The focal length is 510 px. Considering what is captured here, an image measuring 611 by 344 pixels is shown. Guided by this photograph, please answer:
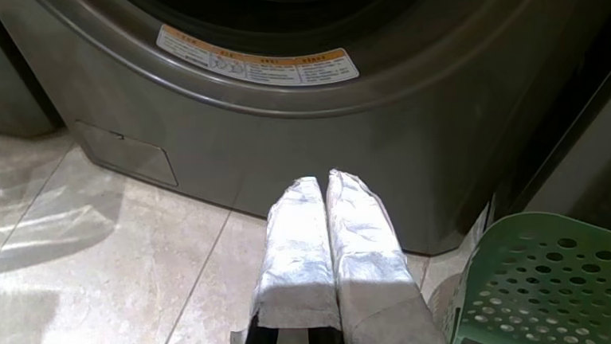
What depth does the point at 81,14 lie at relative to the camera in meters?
0.598

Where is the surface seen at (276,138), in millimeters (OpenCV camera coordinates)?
(-37, -42, 652)

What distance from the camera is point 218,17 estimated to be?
58.4 centimetres

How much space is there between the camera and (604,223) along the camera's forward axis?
1.914 ft

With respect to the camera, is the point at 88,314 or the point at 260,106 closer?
the point at 260,106

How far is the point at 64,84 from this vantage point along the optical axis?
704 mm

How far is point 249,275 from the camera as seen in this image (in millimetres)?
808

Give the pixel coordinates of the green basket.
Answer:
(607, 338)

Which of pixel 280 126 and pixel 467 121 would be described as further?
pixel 280 126

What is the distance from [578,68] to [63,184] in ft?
2.617

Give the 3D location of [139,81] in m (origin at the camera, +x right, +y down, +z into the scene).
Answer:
(-0.208, -0.112, 0.641)

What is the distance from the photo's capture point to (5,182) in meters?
0.888

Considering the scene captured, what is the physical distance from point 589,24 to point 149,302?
2.193 feet

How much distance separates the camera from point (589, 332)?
654mm

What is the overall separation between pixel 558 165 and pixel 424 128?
0.148 metres

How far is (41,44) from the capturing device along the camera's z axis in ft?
2.124

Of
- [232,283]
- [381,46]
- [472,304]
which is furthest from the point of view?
[232,283]

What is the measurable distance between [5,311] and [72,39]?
0.448 meters
